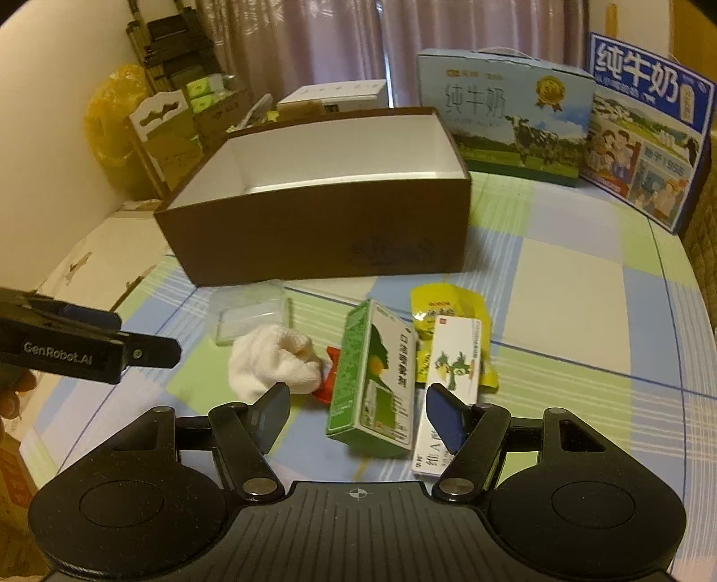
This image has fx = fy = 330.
- For my depth test, please say which of pixel x=294, y=49 and pixel x=111, y=150 is the farther object.
- Pixel x=294, y=49.
- From the camera's point of view, which is nearer: pixel x=505, y=327 or pixel x=606, y=212?
- Pixel x=505, y=327.
- What depth would a depth sensor at the camera report for pixel x=624, y=418? No need to be exact. Write numbers in words.
- Two hundred nineteen millimetres.
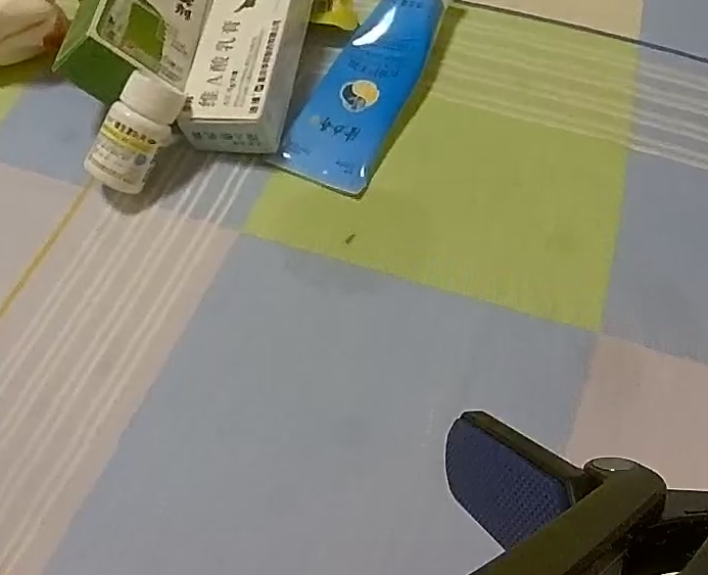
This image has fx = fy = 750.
- For my depth test, please say which of pixel x=163, y=528 and pixel x=229, y=163 is the farther object.
- Pixel x=229, y=163.
- From the camera's point of view, which is nearer: pixel x=301, y=158 or pixel x=517, y=358?
- Pixel x=517, y=358.
- What depth would a depth sensor at the camera report for pixel x=236, y=386? No need to be exact. Write numbers in words.
- Two hundred seventy-one millimetres.
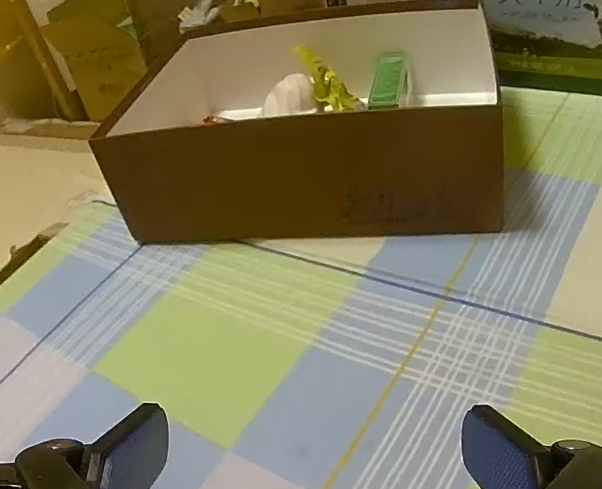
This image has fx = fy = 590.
- For my depth test, please say which of pixel x=37, y=226 and pixel x=437, y=427 is the farther object.
- Pixel x=37, y=226.
- From the camera's point of view, which is nearer: pixel x=263, y=352 or pixel x=60, y=21?
- Pixel x=263, y=352.
- What depth would a depth sensor at the camera report for pixel x=142, y=462? No need to be exact. Write numbers in words.
- One hundred nine millimetres.
